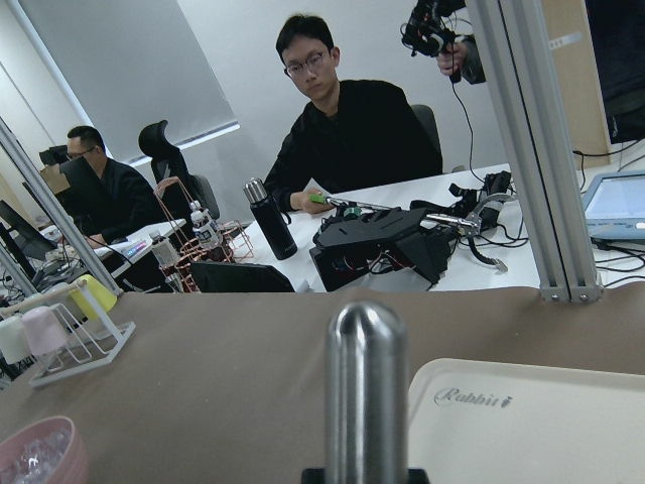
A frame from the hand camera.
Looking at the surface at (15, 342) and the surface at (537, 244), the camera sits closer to the surface at (537, 244).
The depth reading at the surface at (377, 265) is one hundred nine centimetres.
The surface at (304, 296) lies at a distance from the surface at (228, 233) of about sixty-eight centimetres.
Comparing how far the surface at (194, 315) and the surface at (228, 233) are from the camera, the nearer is the surface at (194, 315).
